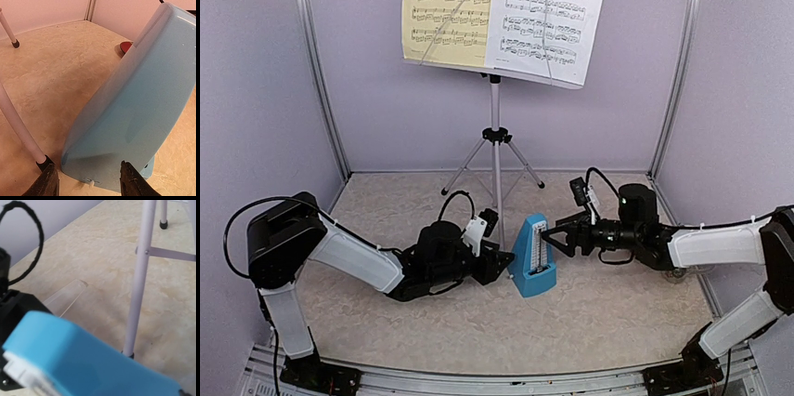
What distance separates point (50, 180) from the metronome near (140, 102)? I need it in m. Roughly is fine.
0.07 meters
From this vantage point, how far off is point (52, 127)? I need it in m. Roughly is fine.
0.21 meters
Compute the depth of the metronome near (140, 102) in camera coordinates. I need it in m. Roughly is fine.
0.08 meters
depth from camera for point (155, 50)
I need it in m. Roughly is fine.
0.07 meters
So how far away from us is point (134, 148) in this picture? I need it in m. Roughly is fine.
0.10 meters
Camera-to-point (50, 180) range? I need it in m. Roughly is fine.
0.07 meters
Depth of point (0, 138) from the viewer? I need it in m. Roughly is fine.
0.17 meters
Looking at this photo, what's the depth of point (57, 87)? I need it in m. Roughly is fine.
0.27 meters
